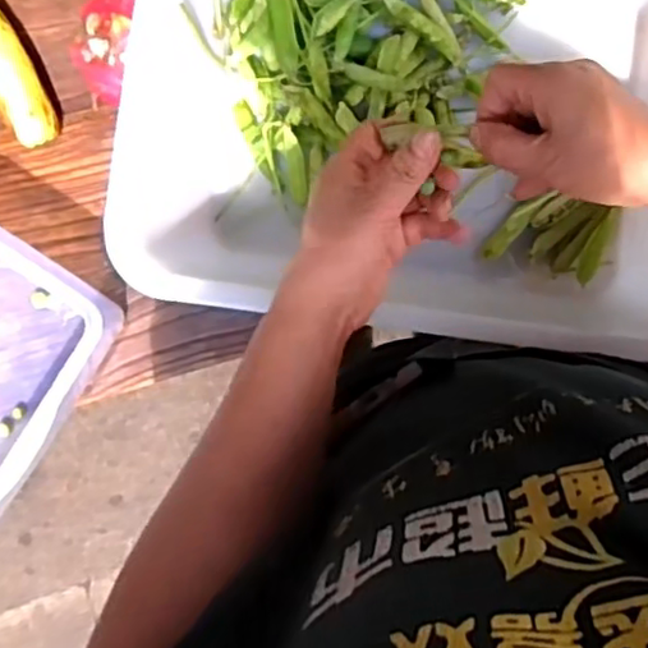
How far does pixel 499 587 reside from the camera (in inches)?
9.70

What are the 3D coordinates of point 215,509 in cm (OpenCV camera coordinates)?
(-4.6, 8.1, 38.1)

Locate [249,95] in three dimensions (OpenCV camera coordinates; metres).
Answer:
(-0.055, -0.182, 0.591)

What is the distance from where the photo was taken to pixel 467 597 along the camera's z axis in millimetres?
246

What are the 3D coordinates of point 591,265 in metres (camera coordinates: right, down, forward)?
(0.209, -0.048, 0.571)

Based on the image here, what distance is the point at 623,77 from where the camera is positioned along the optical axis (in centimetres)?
57.1

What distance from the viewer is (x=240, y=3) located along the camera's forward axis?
577mm

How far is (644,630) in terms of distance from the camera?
21.7 cm

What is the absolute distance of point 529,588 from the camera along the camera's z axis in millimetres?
243

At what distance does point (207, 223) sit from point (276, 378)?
240mm

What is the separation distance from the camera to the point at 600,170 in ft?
1.13

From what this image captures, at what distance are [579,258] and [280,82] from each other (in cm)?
26.6

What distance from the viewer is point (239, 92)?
0.59 m

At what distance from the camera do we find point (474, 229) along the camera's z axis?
58.4 cm
